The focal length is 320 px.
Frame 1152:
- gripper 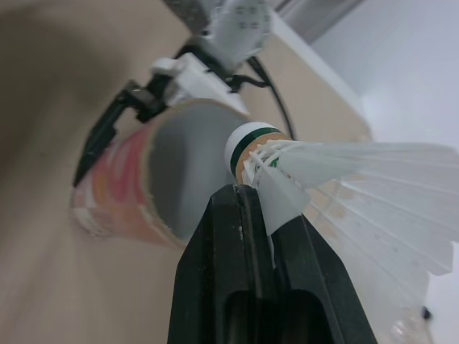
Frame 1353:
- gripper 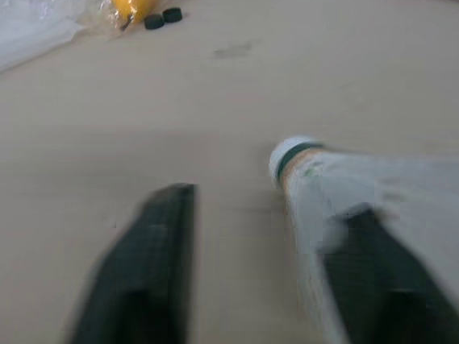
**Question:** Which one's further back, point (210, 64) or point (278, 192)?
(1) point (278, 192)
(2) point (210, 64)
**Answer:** (2)

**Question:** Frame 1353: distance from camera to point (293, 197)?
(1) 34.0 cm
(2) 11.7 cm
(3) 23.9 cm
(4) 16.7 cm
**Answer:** (2)

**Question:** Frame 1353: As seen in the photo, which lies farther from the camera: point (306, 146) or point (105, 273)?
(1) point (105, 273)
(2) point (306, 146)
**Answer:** (2)

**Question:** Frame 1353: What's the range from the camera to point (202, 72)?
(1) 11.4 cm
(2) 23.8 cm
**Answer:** (2)

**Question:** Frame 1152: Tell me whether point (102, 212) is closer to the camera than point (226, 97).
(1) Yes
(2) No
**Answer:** (1)

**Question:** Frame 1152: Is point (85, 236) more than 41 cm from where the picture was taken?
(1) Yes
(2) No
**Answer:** (2)

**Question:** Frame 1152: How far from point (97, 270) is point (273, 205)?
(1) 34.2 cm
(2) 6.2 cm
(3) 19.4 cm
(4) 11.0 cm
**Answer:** (3)

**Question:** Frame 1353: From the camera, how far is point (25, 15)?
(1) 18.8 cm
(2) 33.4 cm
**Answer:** (2)

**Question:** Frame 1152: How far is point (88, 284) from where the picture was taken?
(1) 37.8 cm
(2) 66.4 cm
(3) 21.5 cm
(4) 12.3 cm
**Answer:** (3)

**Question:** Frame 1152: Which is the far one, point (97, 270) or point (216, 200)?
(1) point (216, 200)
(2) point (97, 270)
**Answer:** (2)

